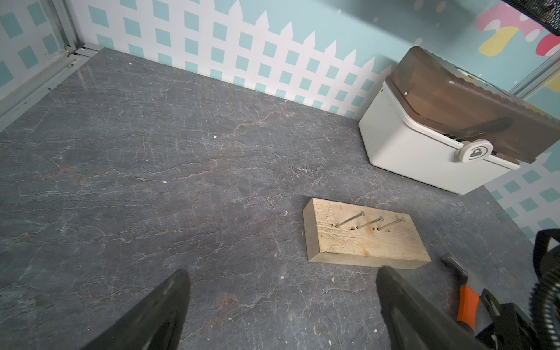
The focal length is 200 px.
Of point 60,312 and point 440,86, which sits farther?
point 440,86

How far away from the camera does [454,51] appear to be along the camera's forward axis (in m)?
0.52

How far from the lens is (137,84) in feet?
1.27

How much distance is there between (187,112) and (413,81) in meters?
0.47

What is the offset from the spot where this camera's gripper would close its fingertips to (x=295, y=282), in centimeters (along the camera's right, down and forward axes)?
(1.7, 9.1, 16.6)

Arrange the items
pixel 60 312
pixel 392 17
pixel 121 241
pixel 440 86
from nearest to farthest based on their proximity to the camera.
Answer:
pixel 60 312
pixel 121 241
pixel 440 86
pixel 392 17

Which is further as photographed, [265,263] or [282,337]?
[265,263]

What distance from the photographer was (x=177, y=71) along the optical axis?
45.8 centimetres

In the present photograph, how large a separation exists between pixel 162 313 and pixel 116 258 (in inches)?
7.67

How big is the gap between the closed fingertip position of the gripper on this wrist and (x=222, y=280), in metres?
0.17

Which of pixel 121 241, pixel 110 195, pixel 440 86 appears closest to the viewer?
pixel 121 241

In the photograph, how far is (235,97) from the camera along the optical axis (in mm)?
470

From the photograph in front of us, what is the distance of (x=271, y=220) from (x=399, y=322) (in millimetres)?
233

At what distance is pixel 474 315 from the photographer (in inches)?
12.09

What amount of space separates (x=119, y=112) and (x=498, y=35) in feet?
2.89

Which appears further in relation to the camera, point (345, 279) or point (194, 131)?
point (194, 131)

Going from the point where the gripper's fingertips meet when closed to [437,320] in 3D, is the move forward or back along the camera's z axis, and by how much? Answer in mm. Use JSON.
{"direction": "back", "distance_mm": 32}

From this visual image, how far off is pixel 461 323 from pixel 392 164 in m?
0.28

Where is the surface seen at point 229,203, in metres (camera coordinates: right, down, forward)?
(-0.081, 0.048, 0.299)

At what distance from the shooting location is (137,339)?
0.213 feet

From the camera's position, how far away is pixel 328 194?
1.248 feet

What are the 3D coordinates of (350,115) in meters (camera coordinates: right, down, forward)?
(0.225, -0.168, 0.649)

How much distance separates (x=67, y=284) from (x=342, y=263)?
32.0 cm

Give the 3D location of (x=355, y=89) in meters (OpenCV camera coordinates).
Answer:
(0.215, -0.223, 0.579)

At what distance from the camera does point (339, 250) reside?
0.27m

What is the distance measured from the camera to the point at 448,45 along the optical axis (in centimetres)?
51.1

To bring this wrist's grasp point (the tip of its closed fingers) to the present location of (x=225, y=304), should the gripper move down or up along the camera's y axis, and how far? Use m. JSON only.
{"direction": "down", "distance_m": 0.093}
